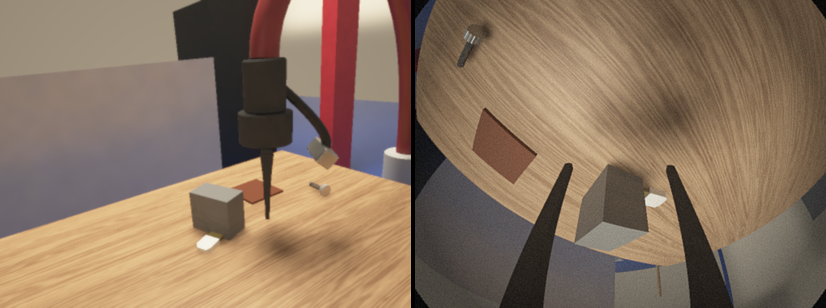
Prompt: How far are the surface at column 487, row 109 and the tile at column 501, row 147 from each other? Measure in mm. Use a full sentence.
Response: The actual distance between the surface at column 487, row 109 and the tile at column 501, row 147 is close to 49 mm.

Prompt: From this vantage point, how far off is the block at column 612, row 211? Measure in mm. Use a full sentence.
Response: The depth of the block at column 612, row 211 is 123 mm.

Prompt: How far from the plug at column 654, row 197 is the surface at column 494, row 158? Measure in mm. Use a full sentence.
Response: The estimated distance from the plug at column 654, row 197 to the surface at column 494, row 158 is 218 mm.

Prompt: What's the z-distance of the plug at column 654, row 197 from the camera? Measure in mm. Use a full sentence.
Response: The picture puts the plug at column 654, row 197 at a depth of 184 mm.

